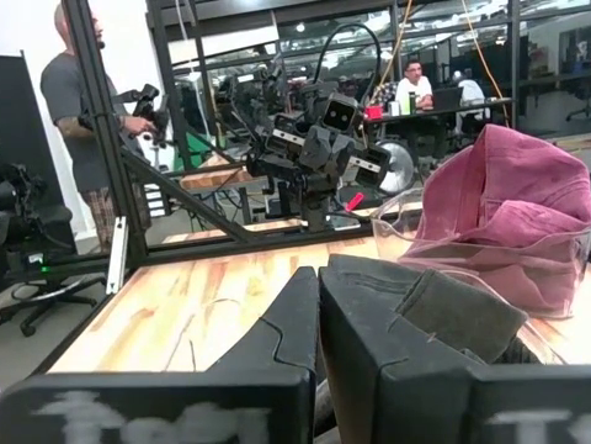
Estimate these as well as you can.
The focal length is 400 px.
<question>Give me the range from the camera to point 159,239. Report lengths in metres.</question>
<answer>0.965 metres</answer>
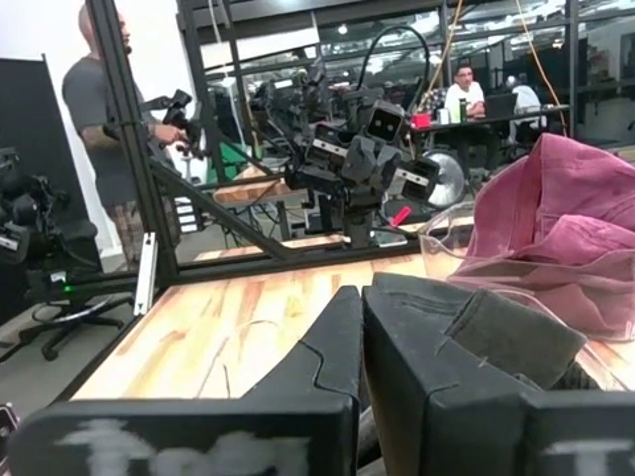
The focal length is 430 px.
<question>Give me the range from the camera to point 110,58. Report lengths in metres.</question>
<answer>0.694 metres</answer>
